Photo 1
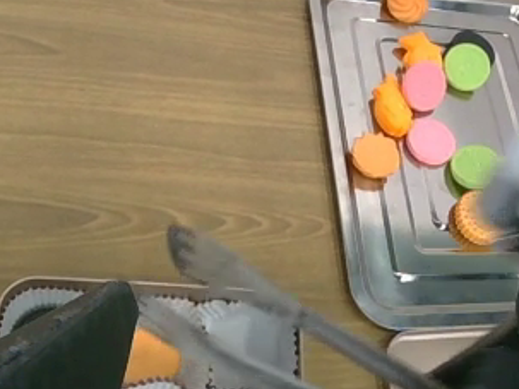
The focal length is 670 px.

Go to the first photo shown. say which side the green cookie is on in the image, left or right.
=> Right
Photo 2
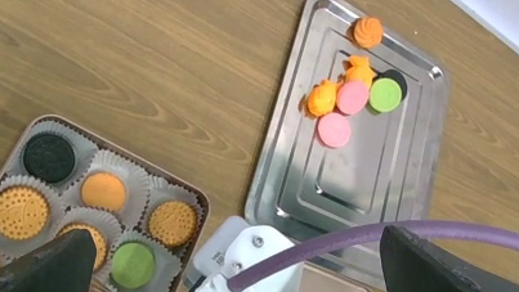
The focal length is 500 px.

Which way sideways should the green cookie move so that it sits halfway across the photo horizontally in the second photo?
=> Right
